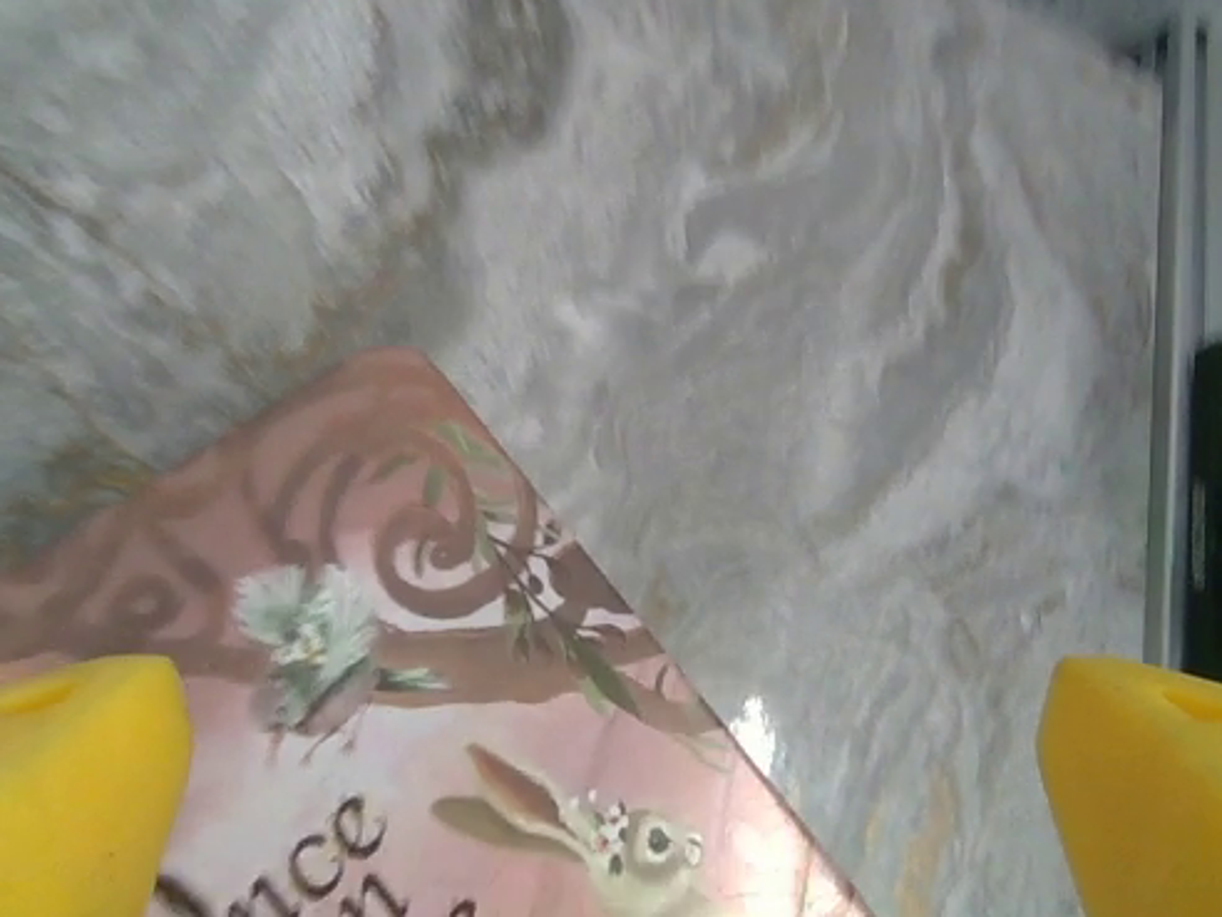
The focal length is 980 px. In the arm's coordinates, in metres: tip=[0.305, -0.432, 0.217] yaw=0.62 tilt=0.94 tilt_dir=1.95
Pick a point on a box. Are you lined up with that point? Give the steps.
Box: at (363, 744)
Where the gripper would land, going straight down: (431, 768)
Offset right in the picture ≈ -0.013 m
Offset up in the picture ≈ 0.004 m
Picture right, in the arm's axes = (cos(yaw), sin(yaw)) = (cos(0.62), sin(0.62)) = (0.814, 0.581)
Picture up, in the arm's axes = (-sin(yaw), cos(yaw)) = (-0.581, 0.814)
Move = offset right * picture right + offset up * picture up = -0.013 * (0.814, 0.581) + 0.004 * (-0.581, 0.814) = (-0.013, -0.004) m
New position = tip + move = (0.305, -0.432) + (-0.013, -0.004) = (0.292, -0.436) m
Length of the move = sqrt((-0.013)^2 + (-0.004)^2) = 0.014 m
Lined up (within 0.02 m)? 0.014 < 0.02, so yes
